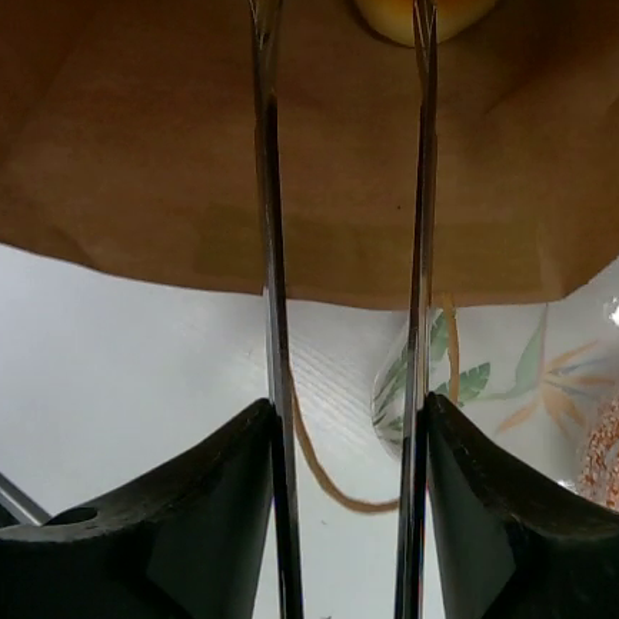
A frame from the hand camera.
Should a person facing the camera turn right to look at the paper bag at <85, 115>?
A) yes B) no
A)
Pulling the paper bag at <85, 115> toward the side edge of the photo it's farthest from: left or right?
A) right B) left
A)
